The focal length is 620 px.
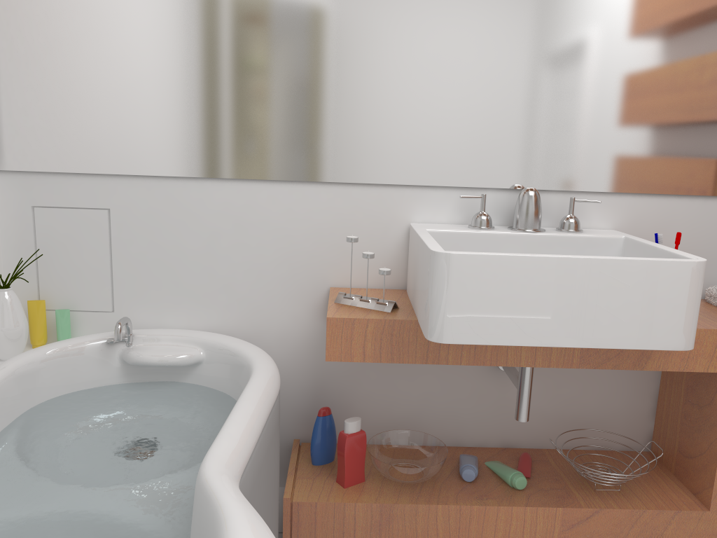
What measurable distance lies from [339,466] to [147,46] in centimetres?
136

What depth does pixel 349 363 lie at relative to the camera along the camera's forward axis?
204cm

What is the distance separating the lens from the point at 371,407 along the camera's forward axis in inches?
81.7

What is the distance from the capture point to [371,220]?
76.9 inches

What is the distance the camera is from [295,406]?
6.79 ft

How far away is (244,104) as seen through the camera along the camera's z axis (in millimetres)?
1870

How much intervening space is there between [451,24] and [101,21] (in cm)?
102

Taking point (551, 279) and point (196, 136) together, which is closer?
point (551, 279)

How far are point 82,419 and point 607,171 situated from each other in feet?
5.49

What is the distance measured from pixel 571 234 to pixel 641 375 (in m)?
0.60

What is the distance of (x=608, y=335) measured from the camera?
1467 mm

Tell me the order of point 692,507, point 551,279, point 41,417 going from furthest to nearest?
1. point 692,507
2. point 41,417
3. point 551,279

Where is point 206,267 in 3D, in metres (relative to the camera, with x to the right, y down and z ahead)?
(-0.48, 0.00, 1.97)

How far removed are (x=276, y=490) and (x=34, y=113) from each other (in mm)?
1313

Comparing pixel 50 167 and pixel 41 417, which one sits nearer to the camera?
pixel 41 417

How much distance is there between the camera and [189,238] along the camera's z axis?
6.41 ft

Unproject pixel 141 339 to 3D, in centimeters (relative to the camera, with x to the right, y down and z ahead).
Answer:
(-66, 21, 189)

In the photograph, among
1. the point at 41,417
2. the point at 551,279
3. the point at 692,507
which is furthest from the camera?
the point at 692,507

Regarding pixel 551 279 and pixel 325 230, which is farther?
pixel 325 230

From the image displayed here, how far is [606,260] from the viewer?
143cm

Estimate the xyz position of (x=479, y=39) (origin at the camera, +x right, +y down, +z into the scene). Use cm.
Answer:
(36, -68, 184)

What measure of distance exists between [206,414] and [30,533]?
0.57 m

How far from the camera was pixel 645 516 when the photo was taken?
5.82ft
